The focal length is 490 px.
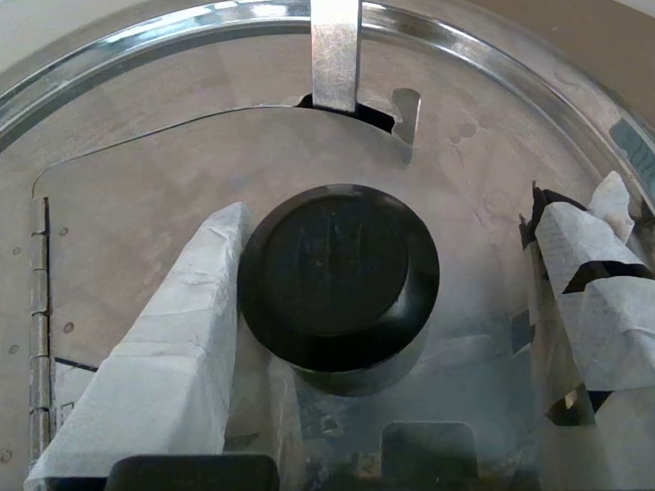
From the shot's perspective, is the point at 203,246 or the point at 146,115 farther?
the point at 146,115

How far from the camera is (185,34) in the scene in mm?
136

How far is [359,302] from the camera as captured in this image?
0.076m

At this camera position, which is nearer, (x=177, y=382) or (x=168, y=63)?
(x=177, y=382)

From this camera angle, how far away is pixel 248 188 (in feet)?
0.367

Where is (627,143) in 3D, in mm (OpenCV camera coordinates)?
(57, -19, 90)

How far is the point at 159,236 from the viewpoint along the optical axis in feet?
0.362

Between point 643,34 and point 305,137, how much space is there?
0.356ft

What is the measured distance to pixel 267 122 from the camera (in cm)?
11.8

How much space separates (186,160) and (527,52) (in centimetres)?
8.2

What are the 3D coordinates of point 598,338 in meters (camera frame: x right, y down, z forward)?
(0.038, 0.013, 0.067)

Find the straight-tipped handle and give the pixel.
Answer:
[335, 35]

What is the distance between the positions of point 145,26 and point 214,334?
0.336 ft

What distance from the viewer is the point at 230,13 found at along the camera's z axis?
0.491 ft

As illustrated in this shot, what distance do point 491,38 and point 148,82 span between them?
85mm

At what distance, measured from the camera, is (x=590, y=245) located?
0.247 feet

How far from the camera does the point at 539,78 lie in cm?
10.0
